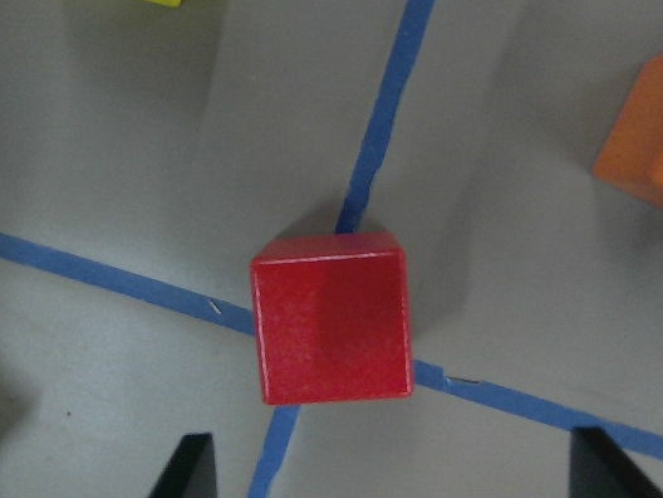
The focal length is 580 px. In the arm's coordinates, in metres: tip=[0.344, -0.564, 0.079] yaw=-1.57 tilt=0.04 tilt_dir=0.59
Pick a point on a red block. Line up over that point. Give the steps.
Red block: pixel (330, 292)
Spot straight below the gripper: (385, 410)
Offset right in the picture ≈ -0.017 m
Offset up in the picture ≈ 0.039 m
Picture right, in the arm's axes = (cos(yaw), sin(yaw)) = (cos(-1.57), sin(-1.57)) = (0.001, -1.000)
Picture up, in the arm's axes = (-sin(yaw), cos(yaw)) = (1.000, 0.001)
Move = offset right × picture right + offset up × picture up = -0.017 × (0.001, -1.000) + 0.039 × (1.000, 0.001) = (0.039, 0.017) m
New position = tip + move = (0.344, -0.564) + (0.039, 0.017) = (0.383, -0.547) m
Distance to move = √(0.039² + 0.017²) = 0.043 m
Already lined up (within 0.02 m)? 0.043 ≥ 0.02, so no
